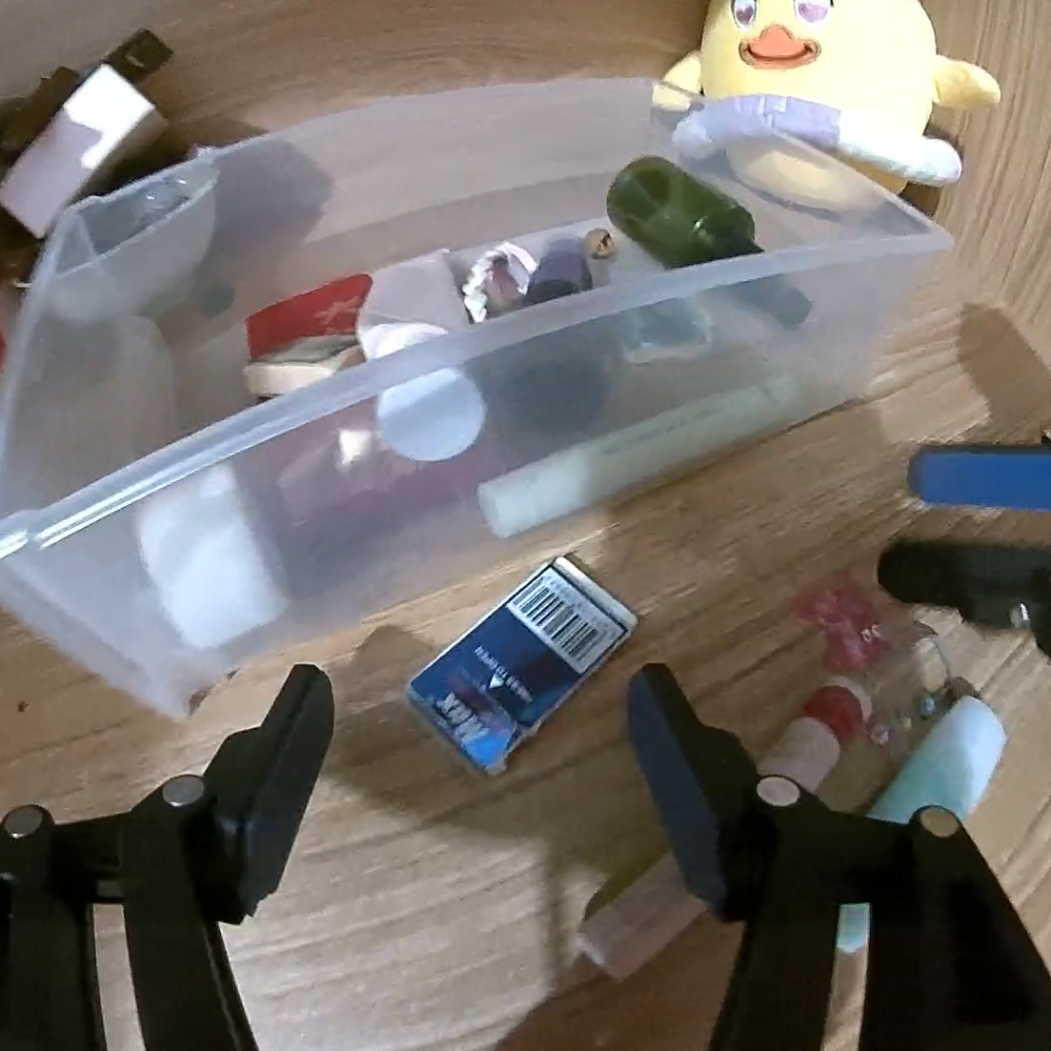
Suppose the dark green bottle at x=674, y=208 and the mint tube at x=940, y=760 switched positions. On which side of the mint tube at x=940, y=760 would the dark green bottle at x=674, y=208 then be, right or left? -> Right
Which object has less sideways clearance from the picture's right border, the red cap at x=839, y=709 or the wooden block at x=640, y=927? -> The red cap
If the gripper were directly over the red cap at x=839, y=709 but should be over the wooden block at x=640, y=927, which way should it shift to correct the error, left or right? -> Left
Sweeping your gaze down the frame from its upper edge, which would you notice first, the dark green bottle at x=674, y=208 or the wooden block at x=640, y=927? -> The dark green bottle
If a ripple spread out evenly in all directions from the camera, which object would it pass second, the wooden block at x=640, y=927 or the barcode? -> The barcode
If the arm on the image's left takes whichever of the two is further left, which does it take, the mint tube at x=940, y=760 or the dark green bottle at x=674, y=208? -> The dark green bottle
